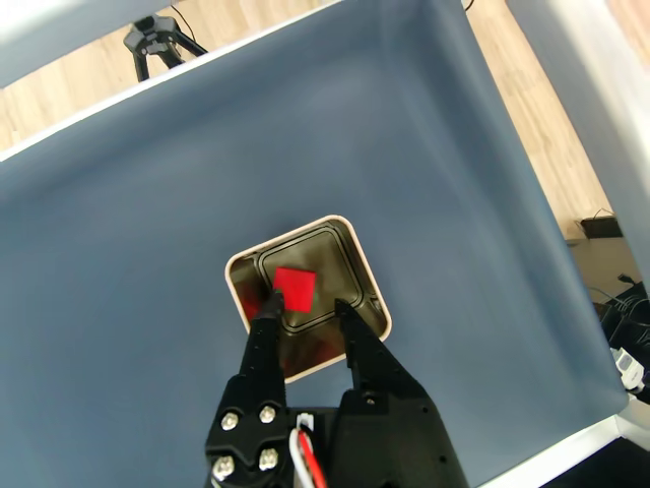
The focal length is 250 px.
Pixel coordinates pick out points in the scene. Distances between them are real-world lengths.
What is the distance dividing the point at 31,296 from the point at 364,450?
0.885ft

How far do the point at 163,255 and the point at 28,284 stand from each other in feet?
0.354

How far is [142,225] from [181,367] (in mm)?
116

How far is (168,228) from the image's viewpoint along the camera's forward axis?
196 mm

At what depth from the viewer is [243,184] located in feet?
0.650

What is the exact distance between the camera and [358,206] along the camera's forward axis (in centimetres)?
20.5

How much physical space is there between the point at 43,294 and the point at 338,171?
0.828 feet

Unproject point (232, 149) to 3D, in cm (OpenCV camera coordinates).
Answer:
(-6.8, -7.4, 19.8)

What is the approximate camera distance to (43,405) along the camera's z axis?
7.50 inches

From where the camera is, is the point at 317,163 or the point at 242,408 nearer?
the point at 242,408

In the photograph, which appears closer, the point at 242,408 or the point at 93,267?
the point at 242,408

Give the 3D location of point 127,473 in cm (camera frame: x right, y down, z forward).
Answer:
(-15.2, 18.3, 19.6)

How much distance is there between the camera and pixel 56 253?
0.192 metres

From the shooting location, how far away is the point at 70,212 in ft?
0.625

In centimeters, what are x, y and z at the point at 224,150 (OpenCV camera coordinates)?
(-7.3, -7.3, 19.7)

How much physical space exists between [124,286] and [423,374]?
0.820 feet

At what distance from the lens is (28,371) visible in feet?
0.626

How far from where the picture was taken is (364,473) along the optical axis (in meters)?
0.061

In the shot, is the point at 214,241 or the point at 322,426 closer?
the point at 322,426

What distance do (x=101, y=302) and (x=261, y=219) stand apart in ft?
0.464

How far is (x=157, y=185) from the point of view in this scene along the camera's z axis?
0.639 feet
